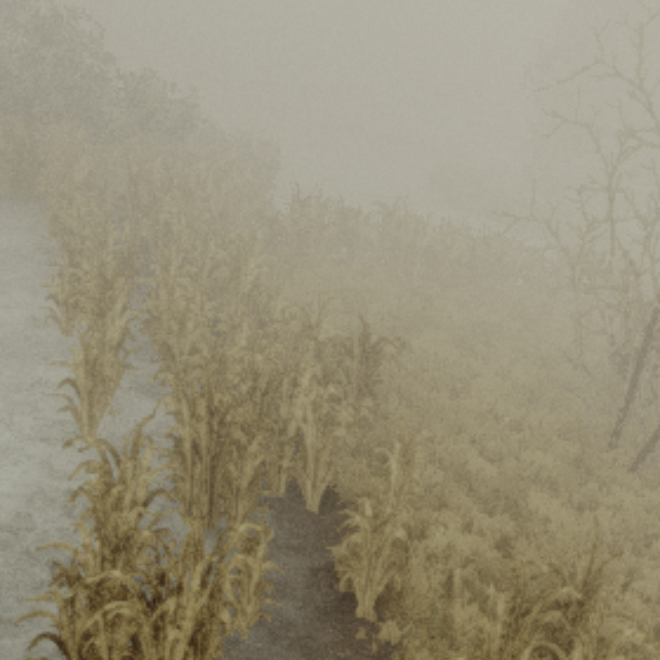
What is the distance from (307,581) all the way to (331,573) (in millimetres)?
291

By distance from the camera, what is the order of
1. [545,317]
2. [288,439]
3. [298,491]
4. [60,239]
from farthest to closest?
[545,317]
[60,239]
[298,491]
[288,439]

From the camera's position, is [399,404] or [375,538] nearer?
[375,538]

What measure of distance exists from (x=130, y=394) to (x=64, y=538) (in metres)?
3.93

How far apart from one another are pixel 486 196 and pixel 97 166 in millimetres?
24123

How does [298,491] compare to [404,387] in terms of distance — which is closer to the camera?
[298,491]

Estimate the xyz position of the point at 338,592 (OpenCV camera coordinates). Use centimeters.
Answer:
(10, 281, 790)

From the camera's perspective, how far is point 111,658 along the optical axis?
5.94 meters

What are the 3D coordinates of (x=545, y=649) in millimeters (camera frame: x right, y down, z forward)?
(1821, 2717, 5896)

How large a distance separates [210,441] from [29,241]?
12507mm

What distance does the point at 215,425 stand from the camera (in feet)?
27.8

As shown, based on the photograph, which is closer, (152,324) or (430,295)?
(152,324)

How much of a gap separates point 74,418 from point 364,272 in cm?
1227

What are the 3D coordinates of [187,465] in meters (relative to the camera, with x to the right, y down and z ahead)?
(-1.47, 1.53, 8.64)

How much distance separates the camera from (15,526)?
8612 mm

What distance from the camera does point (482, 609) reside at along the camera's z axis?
7.83 metres

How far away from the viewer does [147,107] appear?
96.1ft

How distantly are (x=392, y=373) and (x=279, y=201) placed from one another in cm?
1948

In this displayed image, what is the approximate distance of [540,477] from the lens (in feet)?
33.4

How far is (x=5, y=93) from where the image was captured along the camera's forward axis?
28.0 m

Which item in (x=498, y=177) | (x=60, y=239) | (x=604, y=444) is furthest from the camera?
(x=498, y=177)
